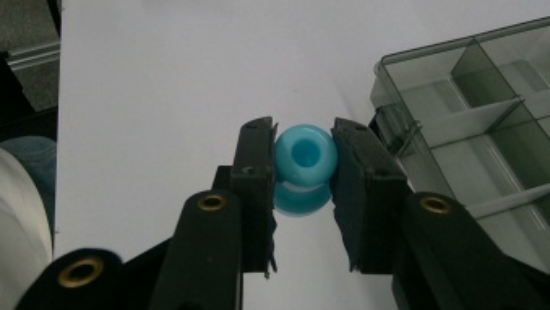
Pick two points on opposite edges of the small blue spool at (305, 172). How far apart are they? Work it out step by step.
Actual size ≈ 2.4 cm
Opposite edges: (305, 125), (305, 213)
Size in pixels = 213 − 125 = 88 px
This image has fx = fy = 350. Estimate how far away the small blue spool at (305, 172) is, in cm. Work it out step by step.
Distance from the camera = focal length × actual size / size in pixels = 350 × 2.4 / 88 = 9.5 cm
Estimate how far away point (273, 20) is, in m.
0.293
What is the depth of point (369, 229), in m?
0.075
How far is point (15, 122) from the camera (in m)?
0.462
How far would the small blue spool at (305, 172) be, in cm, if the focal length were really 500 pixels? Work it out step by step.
Distance from the camera = focal length × actual size / size in pixels = 500 × 2.4 / 88 = 13.6 cm
